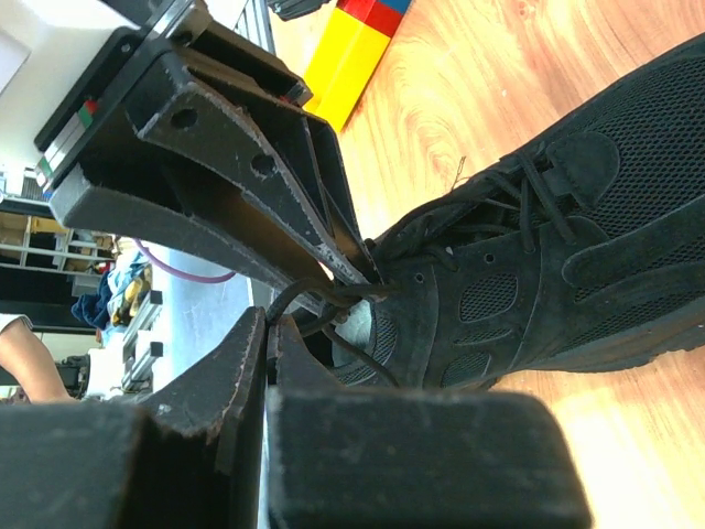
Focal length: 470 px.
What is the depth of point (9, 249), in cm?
461.1
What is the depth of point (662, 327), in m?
0.186
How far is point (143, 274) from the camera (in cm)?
127.7
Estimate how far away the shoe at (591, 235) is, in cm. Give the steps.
True size ≈ 10.6 cm
Endpoints: (537, 136), (656, 355)
Size in pixels = √((656 - 537)² + (355 - 136)²) = 249 px
Distance from the camera = focal length · true size / size in pixels = 470 · 10.6 / 249 = 20.0 cm
